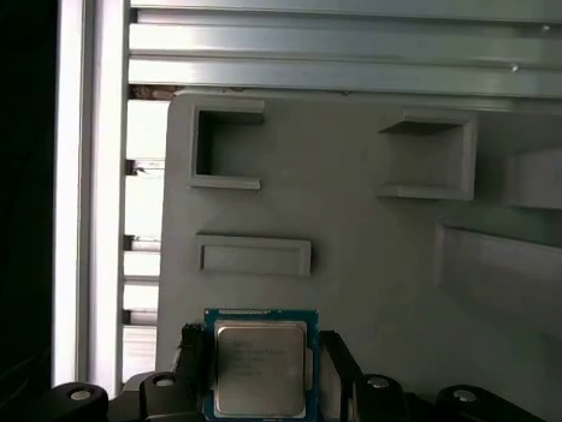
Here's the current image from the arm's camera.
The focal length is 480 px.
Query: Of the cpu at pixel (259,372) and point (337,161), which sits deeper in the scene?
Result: point (337,161)
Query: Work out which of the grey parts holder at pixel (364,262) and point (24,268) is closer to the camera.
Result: the grey parts holder at pixel (364,262)
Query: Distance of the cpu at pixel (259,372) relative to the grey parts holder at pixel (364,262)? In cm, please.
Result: around 11.1 cm
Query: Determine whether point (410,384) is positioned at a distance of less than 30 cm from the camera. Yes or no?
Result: yes
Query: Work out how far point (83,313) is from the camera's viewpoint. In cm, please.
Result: around 24.8 cm
